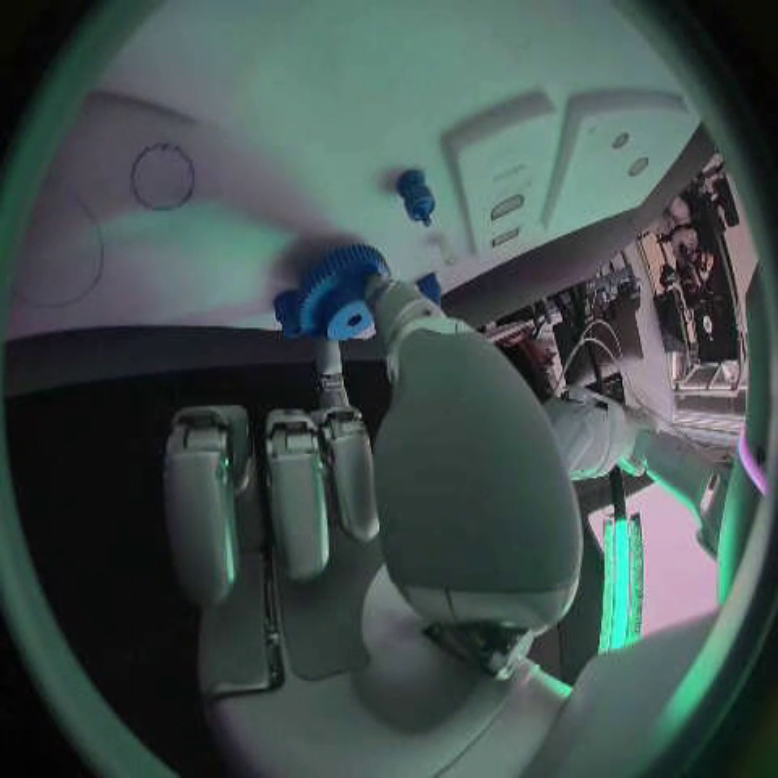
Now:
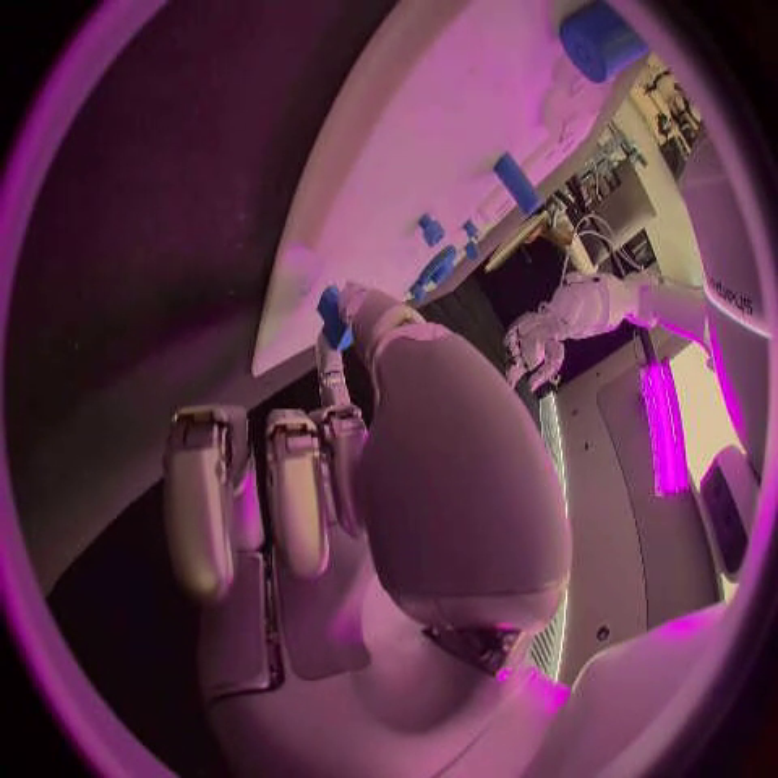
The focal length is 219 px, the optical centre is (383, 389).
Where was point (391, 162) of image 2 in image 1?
out of view
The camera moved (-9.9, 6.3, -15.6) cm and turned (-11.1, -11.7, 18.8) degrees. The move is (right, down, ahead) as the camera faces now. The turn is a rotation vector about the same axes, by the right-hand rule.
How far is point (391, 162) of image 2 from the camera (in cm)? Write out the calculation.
Same point in image 1: out of view, so can't triangulate
Depth ≈ 6.8 cm
